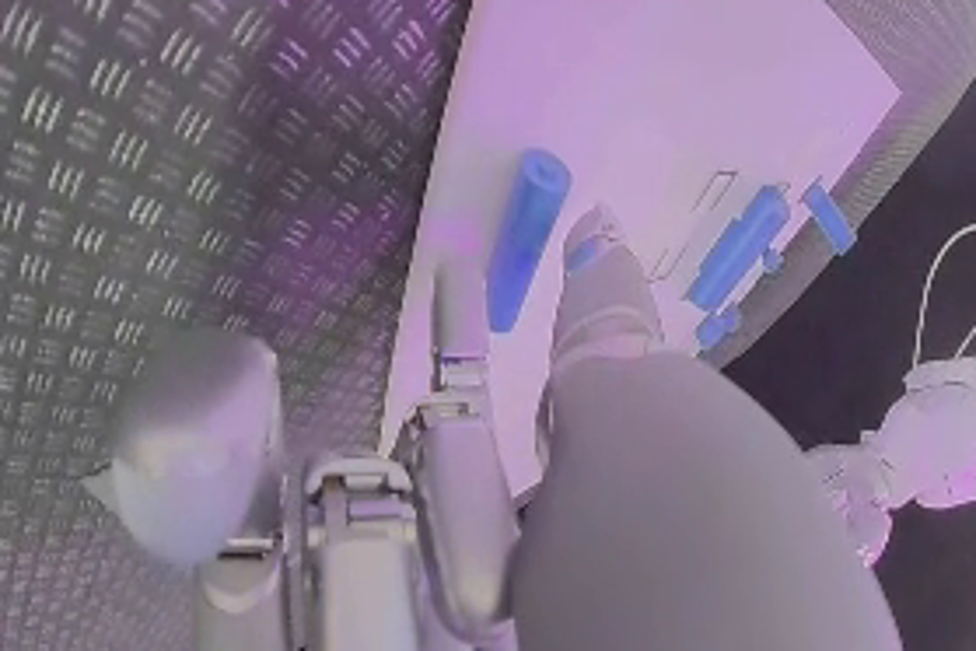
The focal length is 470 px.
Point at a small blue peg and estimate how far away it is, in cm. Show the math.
Position in the image: (529, 239)
Endpoints: (500, 334), (548, 155)
Span in the image = √((548 − 500)² + (334 − 155)²) = 185 px
True span ≈ 5.0 cm
Depth = focal length × true span ÷ span in the image = 470 × 5.0 ÷ 185 = 12.7 cm
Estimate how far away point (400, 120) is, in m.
0.097
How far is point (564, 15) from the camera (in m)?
0.095
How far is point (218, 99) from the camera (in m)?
0.066
